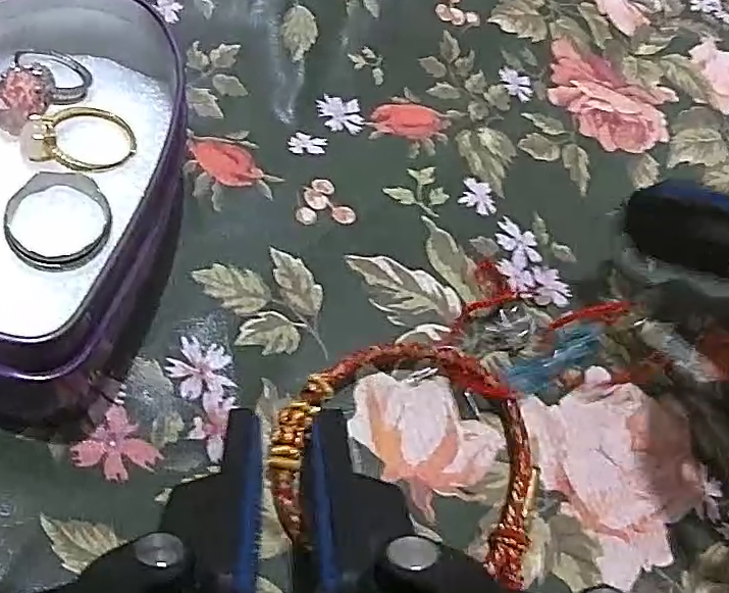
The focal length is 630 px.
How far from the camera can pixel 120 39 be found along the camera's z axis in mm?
131

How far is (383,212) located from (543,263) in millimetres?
49

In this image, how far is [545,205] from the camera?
186 mm

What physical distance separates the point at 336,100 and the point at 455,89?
0.045 m

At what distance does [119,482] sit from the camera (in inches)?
4.22

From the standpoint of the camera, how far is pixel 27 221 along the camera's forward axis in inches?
4.08

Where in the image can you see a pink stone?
(39, 86)

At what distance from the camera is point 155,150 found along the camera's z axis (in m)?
0.121

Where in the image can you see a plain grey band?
(59, 224)

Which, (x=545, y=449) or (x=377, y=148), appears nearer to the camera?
(x=545, y=449)

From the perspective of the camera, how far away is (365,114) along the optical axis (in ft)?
0.612

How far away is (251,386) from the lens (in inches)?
5.08

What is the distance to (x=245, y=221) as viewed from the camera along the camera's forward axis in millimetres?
148

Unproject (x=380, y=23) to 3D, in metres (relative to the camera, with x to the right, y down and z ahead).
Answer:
(0.007, -0.090, 0.195)

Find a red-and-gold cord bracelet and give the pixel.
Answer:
(513, 423)

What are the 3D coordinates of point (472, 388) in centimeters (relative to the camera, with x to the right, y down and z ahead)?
(2.5, 2.1, 14.4)

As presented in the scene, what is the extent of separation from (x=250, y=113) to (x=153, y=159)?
0.058m

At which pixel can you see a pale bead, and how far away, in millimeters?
[85, 137], 118 millimeters

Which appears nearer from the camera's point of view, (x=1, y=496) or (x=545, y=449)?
(x=1, y=496)

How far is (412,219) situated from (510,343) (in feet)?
0.135
